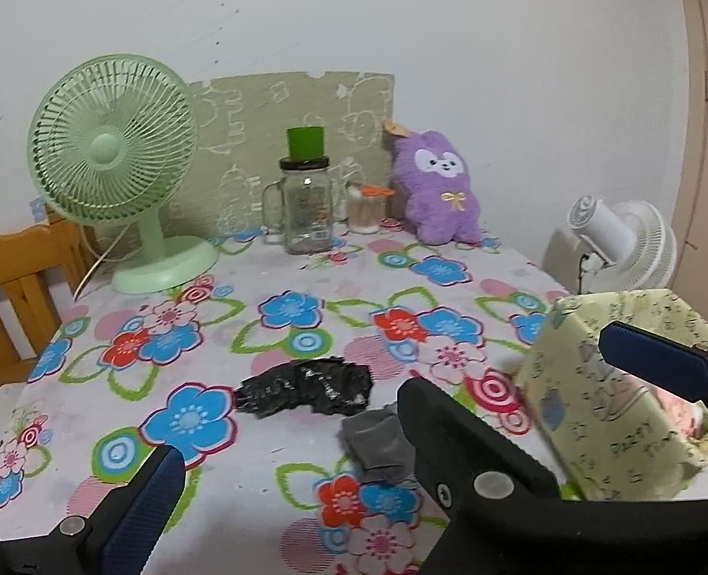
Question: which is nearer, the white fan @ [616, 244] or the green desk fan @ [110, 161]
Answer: the green desk fan

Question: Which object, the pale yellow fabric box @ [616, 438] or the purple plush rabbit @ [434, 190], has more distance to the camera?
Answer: the purple plush rabbit

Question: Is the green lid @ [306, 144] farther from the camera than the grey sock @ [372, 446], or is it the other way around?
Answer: the green lid

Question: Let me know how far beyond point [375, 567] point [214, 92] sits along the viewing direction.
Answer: 14.1 inches

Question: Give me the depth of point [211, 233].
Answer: 24.8 inches

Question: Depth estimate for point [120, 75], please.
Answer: 11.7 inches

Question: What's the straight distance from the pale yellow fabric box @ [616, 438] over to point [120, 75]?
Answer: 21.2 inches

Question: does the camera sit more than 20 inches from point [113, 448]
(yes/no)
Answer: no

